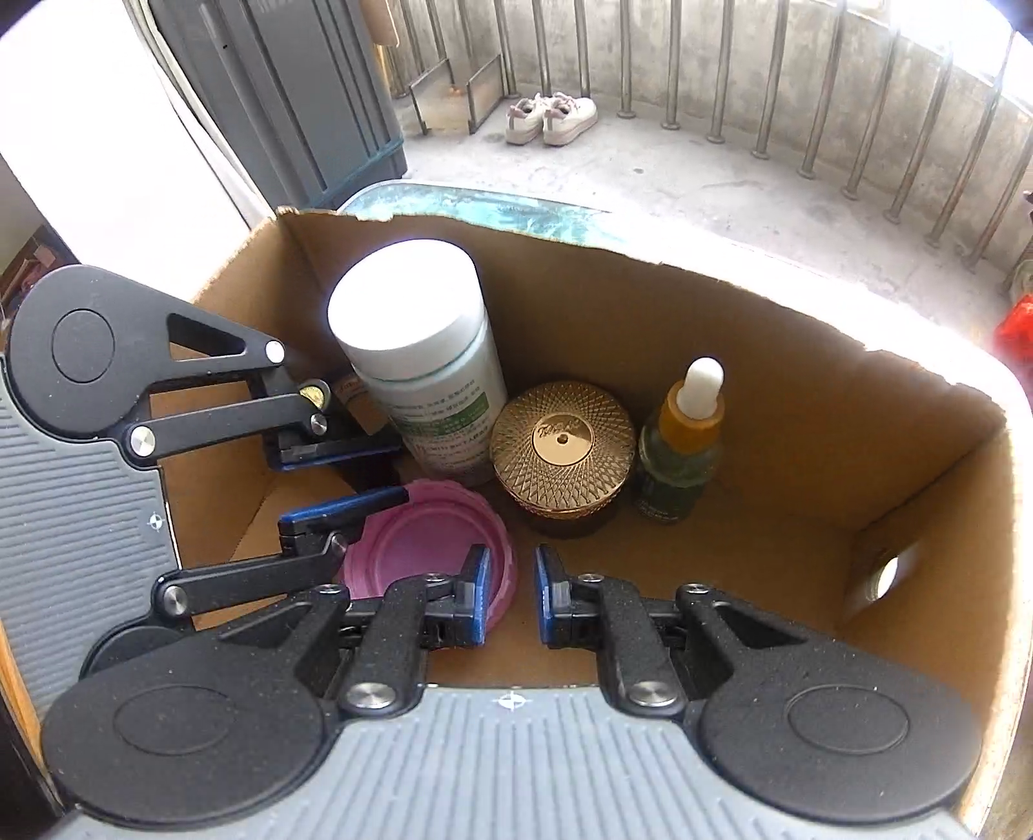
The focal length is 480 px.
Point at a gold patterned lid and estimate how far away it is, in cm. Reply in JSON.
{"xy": [565, 439], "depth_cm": 19.4}
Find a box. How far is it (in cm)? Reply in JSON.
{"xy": [877, 439], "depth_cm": 14.5}
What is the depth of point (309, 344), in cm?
23.0
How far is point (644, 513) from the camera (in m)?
0.215
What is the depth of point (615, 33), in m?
1.066
